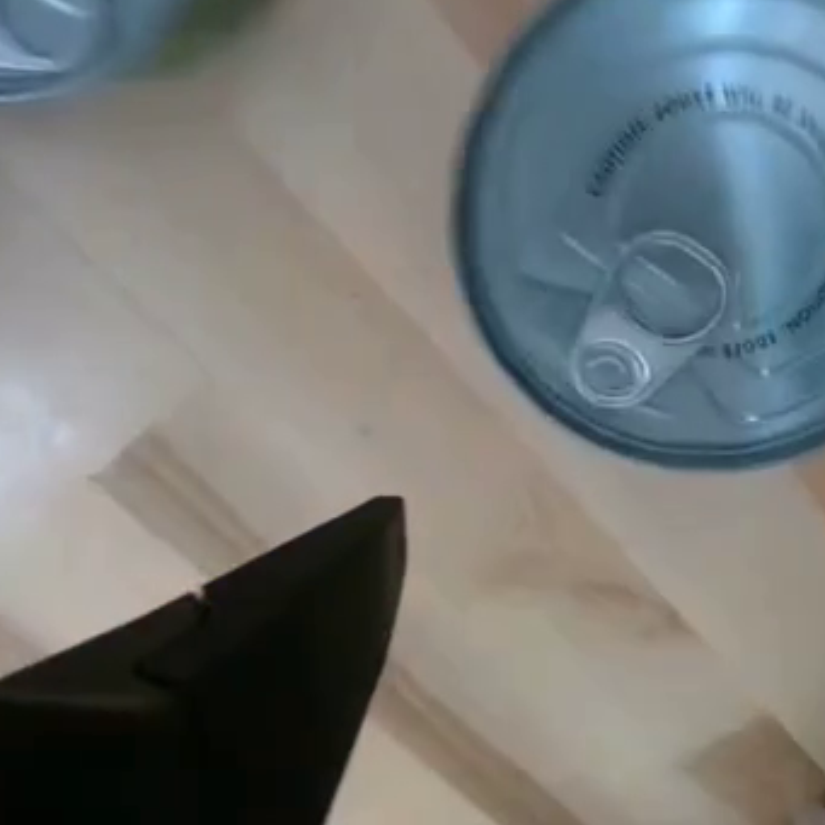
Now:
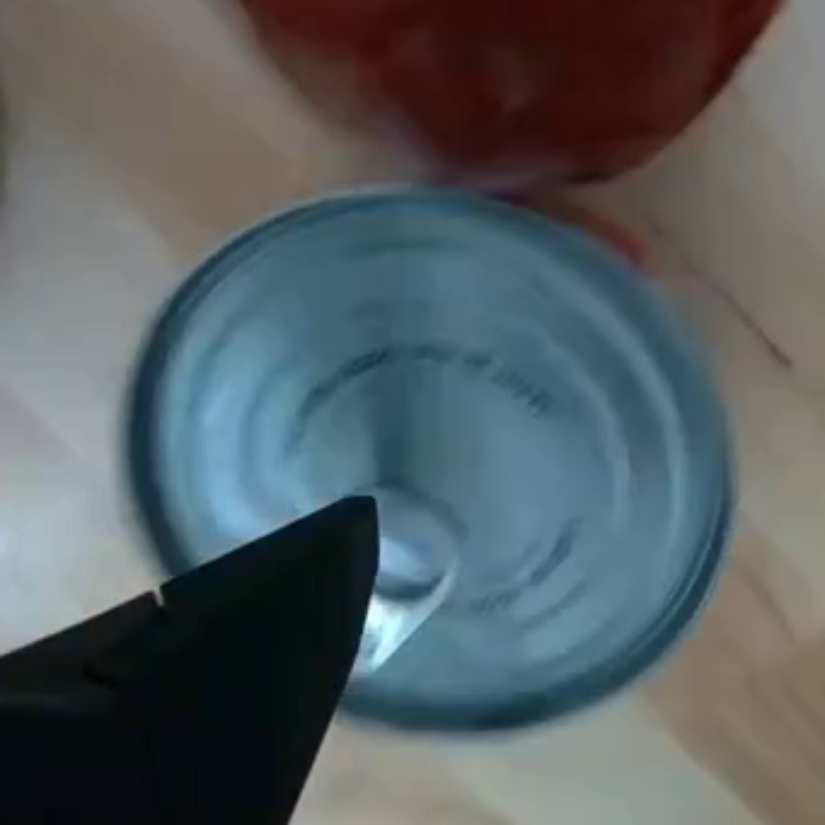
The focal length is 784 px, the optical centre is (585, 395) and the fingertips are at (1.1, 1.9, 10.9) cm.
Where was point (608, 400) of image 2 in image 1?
out of view
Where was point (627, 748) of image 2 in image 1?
[782, 526]
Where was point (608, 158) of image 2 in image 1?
out of view
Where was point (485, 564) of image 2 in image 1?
[750, 307]
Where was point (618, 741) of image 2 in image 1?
[776, 522]
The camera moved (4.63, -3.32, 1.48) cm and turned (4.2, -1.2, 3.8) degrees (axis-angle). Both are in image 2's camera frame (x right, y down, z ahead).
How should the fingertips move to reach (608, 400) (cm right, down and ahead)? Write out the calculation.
In image 1: out of view, so can't triangulate
Depth by eye ≈ 11.2 cm
Right of the camera = (x − centre x) × depth / focal length = (608 − 585) × 11.2 / 784 = 0.3 cm
Down from the camera = (y − centre y) × depth / focal length = (400 − 395) × 11.2 / 784 = 0.1 cm
From the fingertips = (right, down, depth) − fingertips = (0.3, 0.1, 11.2) − (1.1, 1.9, 10.9) = (-0.8, -1.8, 0.3) cm
Would closing now pinch that exact spot? maybe
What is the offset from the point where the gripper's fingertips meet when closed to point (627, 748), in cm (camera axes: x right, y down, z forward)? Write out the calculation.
In image 1: (782, 526)
Lens distortion: small
Corrected for the turn = (782, 526) rotated by (-4.2, 1.2, -3.8) degrees = (813, 573)
Disparity in x = 813 − 627 = 186 px
Pixels from centre = 813 − 585 = 228 px
Depth = (focal length × move right − pixels from centre × move ahead) / disparity = (784 × 4.63 − 228 × 1.48) / 186 = (3629.92 − 337.44) / 186 = 3292.48 / 186 = 17.7 cm
Right of the camera = (x − centre x) × depth / focal length = (627 − 585) × 17.7 / 784 = 0.9 cm
Down from the camera = (y − centre y) × depth / focal length = (748 − 395) × 17.7 / 784 = 8.0 cm
From the fingertips = (right, down, depth) − fingertips = (0.9, 8.0, 17.7) − (1.1, 1.9, 10.9) = (-0.2, 6.1, 6.8) cm
Would closing now pinch that exact spot? no
